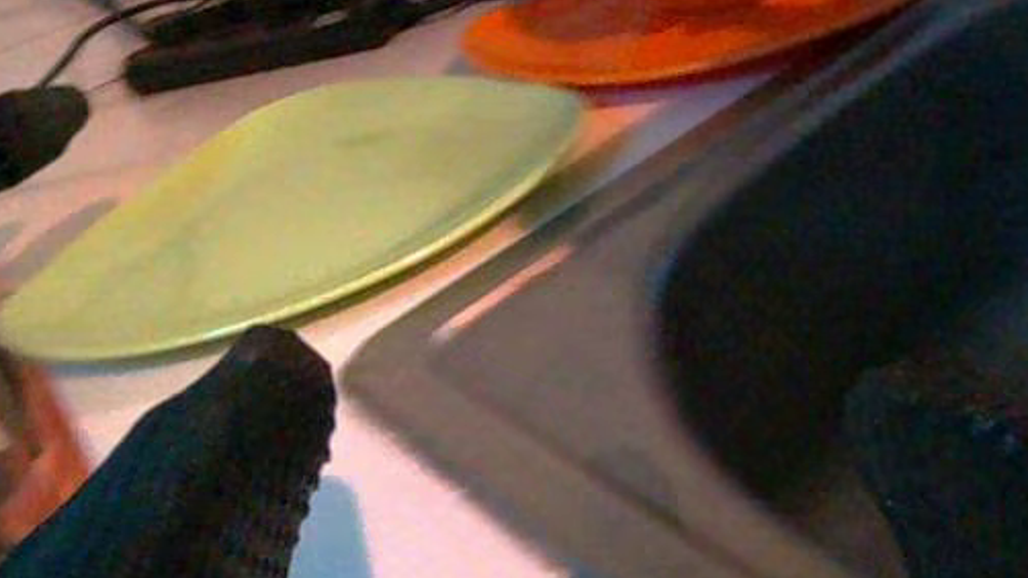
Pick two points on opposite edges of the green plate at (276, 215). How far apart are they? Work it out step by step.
Actual size ≈ 23.2 cm
Opposite edges: (1, 337), (561, 90)
Apparent size = √((561 − 1)² + (337 − 90)²) = 612 px
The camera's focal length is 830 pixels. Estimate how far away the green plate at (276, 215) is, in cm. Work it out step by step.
Distance from the camera = focal length × actual size / apparent size = 830 × 23.2 / 612 = 31.5 cm
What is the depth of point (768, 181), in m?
0.278
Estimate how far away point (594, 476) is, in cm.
18.0
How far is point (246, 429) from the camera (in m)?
0.079
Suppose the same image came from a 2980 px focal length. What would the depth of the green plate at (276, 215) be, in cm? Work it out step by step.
Distance from the camera = focal length × actual size / apparent size = 2980 × 23.2 / 612 = 113.0 cm
